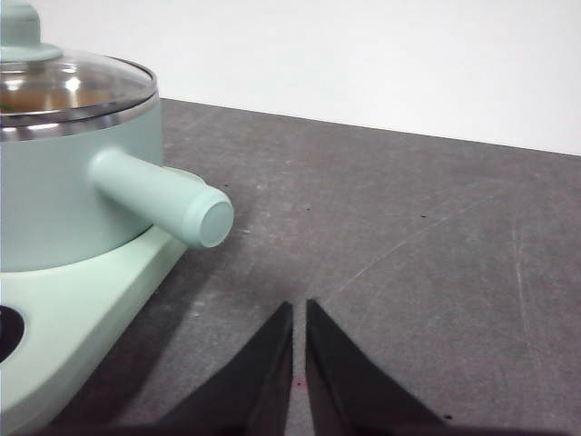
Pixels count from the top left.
With axes x right, y down, z forward, give the vector in cm that goes from the camera to the handle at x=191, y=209.
(-5.0, -0.3, 19.3)
where is the lid relative to the camera? answer as x, y, z in cm, using x right, y down, z forward.
(-15.3, -8.2, 25.4)
